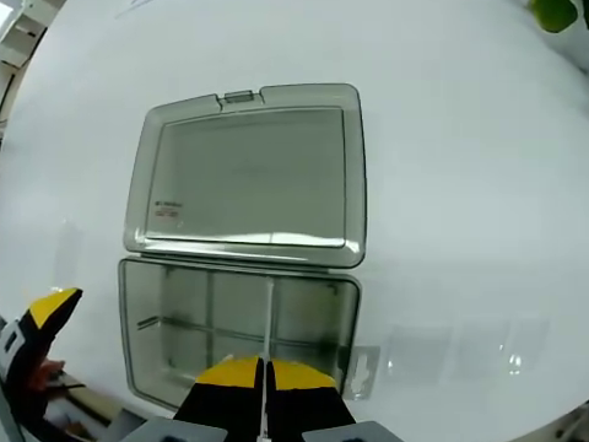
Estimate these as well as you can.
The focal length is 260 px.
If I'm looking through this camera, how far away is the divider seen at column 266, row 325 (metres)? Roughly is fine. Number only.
0.18

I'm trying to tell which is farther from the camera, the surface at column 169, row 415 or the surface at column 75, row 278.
surface at column 75, row 278

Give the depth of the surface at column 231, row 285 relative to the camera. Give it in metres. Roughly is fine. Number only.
0.18

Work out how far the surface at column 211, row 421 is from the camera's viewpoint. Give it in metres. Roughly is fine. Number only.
0.06

